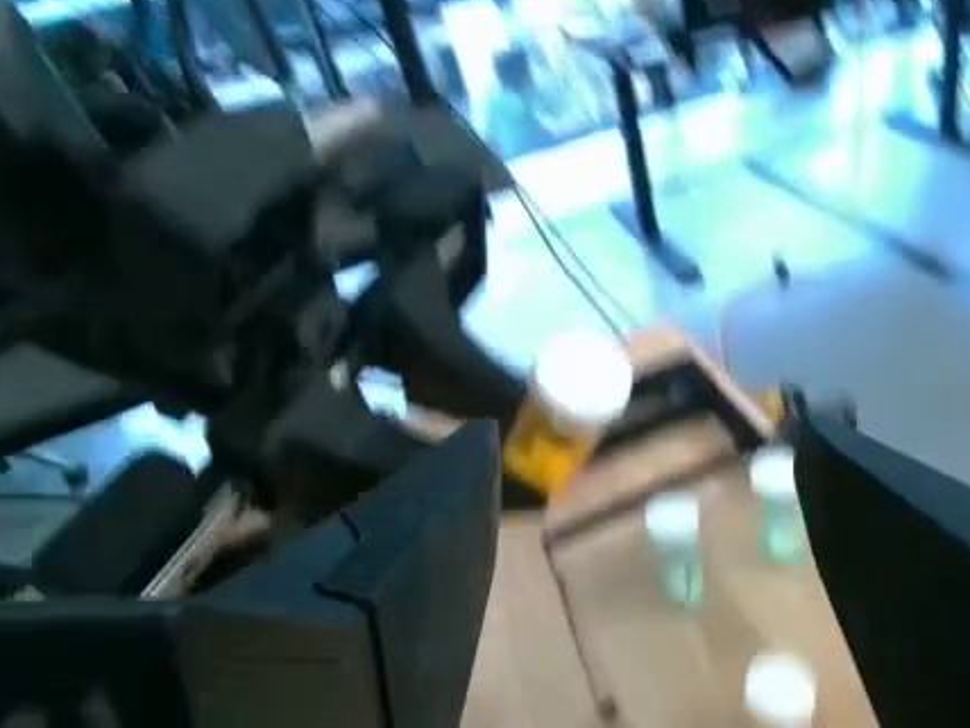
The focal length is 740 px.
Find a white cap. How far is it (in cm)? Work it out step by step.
Pixel: (780, 679)
Edge pixels: (746, 690), (814, 690)
Apparent size = 814 - 746 = 68 px
Physical size ~ 2.6 cm
Distance = focal length * physical size / apparent size = 740 * 2.6 / 68 = 28.3 cm
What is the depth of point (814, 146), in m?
3.372
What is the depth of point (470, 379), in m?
0.229
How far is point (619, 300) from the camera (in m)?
2.596
